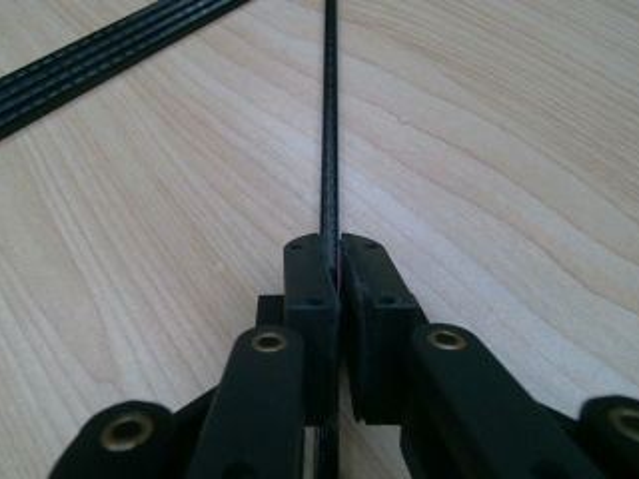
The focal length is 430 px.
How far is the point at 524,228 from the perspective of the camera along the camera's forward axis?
0.125 m

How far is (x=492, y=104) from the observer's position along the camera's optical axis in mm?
145

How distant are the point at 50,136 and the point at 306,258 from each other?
102 mm

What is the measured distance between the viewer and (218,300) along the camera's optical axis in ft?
0.368

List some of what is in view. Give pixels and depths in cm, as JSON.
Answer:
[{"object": "thin black rod", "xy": [330, 110], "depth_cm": 14.1}]

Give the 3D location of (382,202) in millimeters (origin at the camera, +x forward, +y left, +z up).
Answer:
(127, -18, 11)

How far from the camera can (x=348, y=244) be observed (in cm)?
9.6

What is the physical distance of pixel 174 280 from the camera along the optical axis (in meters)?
0.115

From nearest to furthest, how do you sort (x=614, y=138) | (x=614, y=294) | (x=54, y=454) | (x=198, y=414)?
(x=198, y=414) < (x=54, y=454) < (x=614, y=294) < (x=614, y=138)

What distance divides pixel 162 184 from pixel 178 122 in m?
0.024

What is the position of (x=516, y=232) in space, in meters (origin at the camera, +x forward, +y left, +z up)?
(0.124, -0.054, 0.002)

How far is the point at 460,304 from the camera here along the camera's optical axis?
0.374 feet

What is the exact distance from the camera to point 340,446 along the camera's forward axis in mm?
83

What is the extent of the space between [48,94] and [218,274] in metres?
0.089

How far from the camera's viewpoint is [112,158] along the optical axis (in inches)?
5.19

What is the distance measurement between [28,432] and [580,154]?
168 millimetres

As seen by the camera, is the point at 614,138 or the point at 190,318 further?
the point at 614,138
